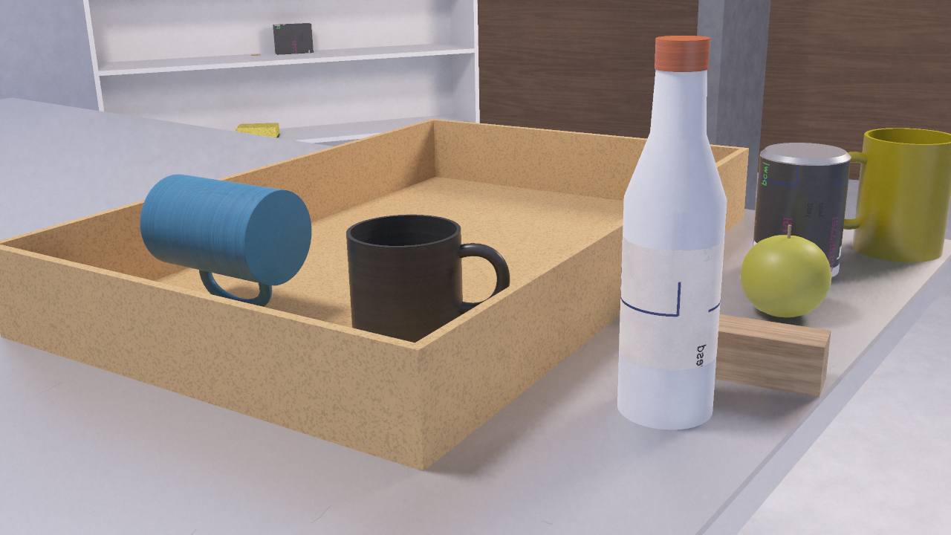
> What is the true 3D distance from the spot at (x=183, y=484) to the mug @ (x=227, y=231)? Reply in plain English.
The straight-line distance between the spot at (x=183, y=484) and the mug @ (x=227, y=231) is 22.2 centimeters.
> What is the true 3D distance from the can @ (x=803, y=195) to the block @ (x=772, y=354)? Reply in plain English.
The straight-line distance between the can @ (x=803, y=195) and the block @ (x=772, y=354) is 21.9 centimeters.
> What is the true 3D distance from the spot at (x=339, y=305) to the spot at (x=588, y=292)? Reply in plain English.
The straight-line distance between the spot at (x=339, y=305) and the spot at (x=588, y=292) is 21.3 centimeters.
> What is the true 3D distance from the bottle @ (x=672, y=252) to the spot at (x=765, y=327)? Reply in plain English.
The straight-line distance between the bottle @ (x=672, y=252) and the spot at (x=765, y=327) is 13.6 centimeters.
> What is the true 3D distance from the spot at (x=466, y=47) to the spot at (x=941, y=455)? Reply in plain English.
The straight-line distance between the spot at (x=466, y=47) and the spot at (x=941, y=455) is 138.9 centimeters.
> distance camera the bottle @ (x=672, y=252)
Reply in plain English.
The depth of the bottle @ (x=672, y=252) is 55.1 centimeters.
